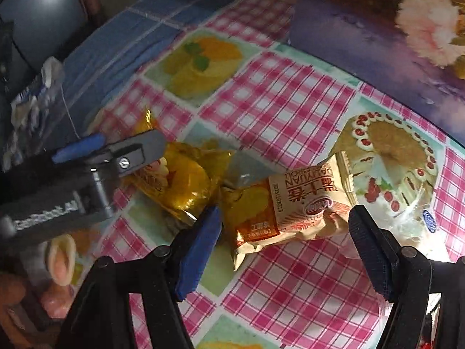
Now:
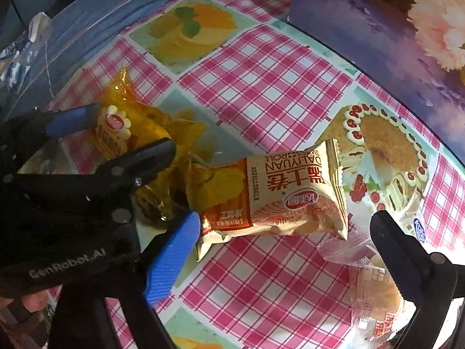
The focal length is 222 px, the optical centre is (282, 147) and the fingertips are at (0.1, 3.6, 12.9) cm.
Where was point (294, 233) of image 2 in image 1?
[317, 237]
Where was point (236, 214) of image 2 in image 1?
[264, 225]
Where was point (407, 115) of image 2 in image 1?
[411, 115]
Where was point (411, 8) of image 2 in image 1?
[398, 15]
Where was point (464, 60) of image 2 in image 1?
[455, 54]
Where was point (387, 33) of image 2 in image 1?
[380, 42]
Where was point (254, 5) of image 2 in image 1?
[256, 33]
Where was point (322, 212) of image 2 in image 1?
[337, 216]
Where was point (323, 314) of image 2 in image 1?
[352, 308]
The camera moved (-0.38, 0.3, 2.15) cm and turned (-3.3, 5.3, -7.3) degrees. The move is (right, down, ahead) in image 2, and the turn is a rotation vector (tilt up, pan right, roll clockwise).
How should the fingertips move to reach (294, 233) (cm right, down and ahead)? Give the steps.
Match in image 1: (317, 237)
Lens distortion: too large to triangulate
Depth ≈ 12.5 cm
Right of the camera ≈ 0.7 cm
Down from the camera ≈ 5.1 cm
Offset = (right, down, depth) - fingertips = (0.7, 5.1, 12.5) - (0.1, 3.6, 12.9) = (0.6, 1.5, -0.4) cm
Between the fingers? maybe
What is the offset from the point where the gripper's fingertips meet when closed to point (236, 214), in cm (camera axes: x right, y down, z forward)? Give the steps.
Match in image 1: (264, 225)
Lens distortion: small
With the camera's turn undone = (264, 225) rotated by (3.3, -5.3, 7.3) degrees = (235, 208)
Shift in y = 208 - 214 = -6 px, too small to triangulate
Depth ≈ 11.4 cm
Right of the camera ≈ -2.5 cm
Down from the camera ≈ 3.6 cm
Offset = (right, down, depth) - fingertips = (-2.5, 3.6, 11.4) - (0.1, 3.6, 12.9) = (-2.6, 0.0, -1.5) cm
Between the fingers? maybe
